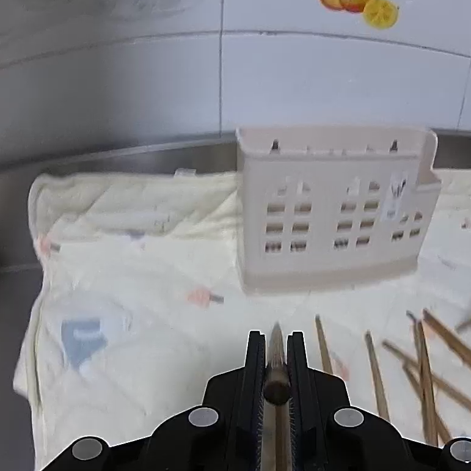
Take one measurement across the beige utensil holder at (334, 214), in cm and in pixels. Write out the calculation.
Actual span ≈ 15.6 cm
Edges: (337, 125), (340, 287)
Span in the image = √((340 - 337)² + (287 - 125)²) = 162 px
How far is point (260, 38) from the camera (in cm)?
33.9
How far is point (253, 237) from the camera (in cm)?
32.0
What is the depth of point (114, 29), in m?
0.29
